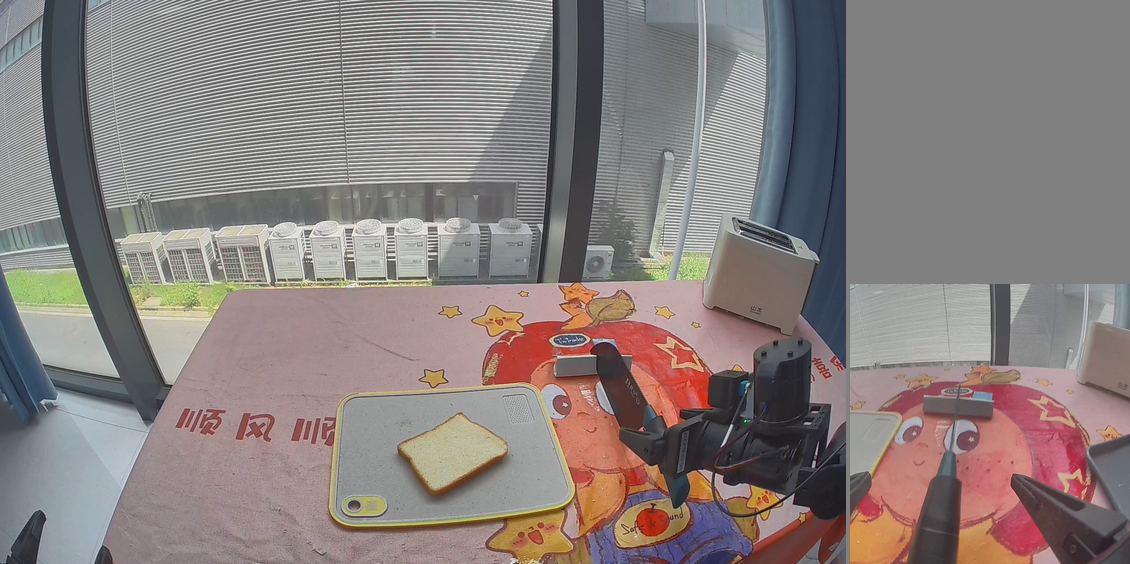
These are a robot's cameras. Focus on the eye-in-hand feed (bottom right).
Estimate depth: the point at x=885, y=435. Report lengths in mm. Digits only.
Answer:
181
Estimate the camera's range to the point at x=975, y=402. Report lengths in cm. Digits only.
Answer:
23
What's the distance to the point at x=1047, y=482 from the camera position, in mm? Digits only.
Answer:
163
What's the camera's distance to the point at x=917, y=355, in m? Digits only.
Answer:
0.71
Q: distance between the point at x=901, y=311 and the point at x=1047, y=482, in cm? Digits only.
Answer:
85
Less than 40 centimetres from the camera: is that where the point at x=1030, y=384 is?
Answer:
yes
